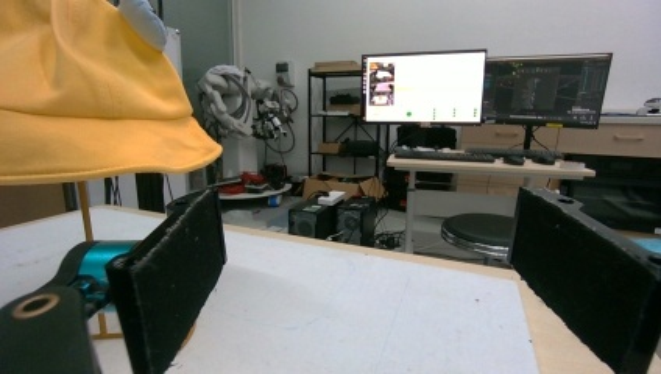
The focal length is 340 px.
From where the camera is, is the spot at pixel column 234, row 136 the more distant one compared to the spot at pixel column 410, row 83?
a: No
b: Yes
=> b
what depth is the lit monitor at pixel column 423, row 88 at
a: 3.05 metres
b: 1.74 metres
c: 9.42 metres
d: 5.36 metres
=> b
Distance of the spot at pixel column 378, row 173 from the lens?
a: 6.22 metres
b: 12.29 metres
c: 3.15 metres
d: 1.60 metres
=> c
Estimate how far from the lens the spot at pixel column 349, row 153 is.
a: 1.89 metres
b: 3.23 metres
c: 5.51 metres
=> b
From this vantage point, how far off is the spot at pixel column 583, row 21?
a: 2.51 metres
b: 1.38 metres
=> a
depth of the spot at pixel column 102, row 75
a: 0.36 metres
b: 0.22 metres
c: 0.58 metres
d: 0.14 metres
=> b
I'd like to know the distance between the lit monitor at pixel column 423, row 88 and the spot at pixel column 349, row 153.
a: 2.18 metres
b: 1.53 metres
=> b
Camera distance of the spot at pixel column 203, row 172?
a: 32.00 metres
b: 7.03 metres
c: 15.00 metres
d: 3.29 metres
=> d
